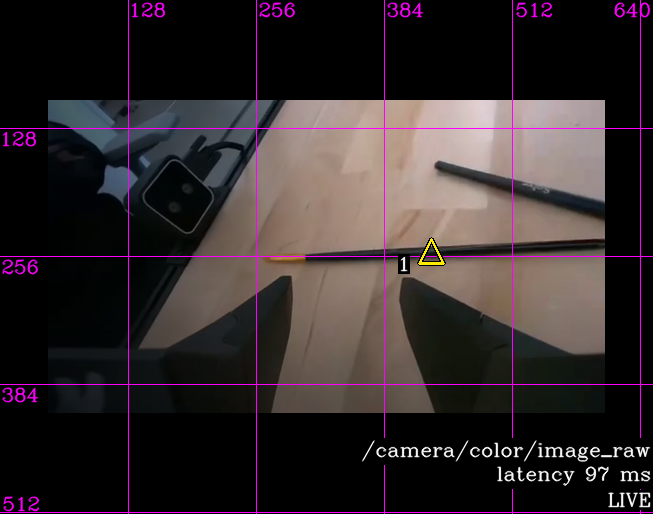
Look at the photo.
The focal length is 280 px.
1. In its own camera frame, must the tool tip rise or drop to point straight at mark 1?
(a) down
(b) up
(b)
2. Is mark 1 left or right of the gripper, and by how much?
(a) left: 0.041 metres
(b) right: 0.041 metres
(b)
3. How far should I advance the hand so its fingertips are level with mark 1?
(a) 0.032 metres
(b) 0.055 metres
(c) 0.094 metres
(a)
